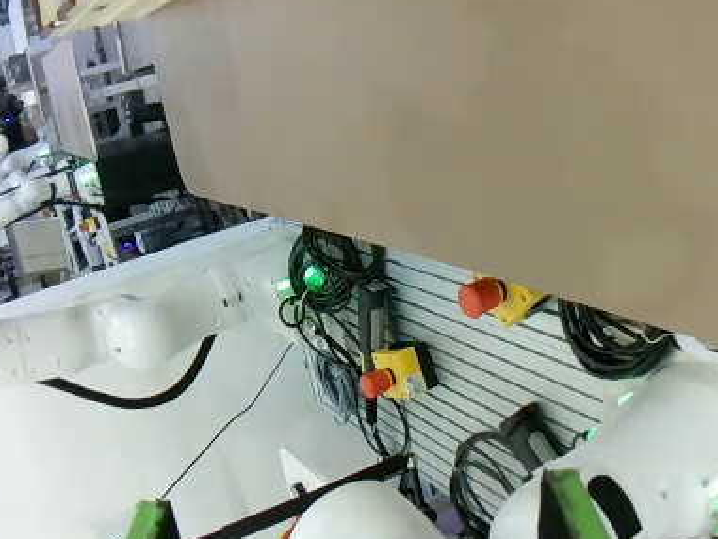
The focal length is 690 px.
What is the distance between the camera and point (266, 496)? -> 168 cm
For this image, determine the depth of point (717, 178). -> 42 cm
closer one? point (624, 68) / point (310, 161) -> Point (624, 68)
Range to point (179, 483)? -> 157 cm
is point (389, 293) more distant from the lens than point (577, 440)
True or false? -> True
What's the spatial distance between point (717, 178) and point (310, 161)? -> 54 cm
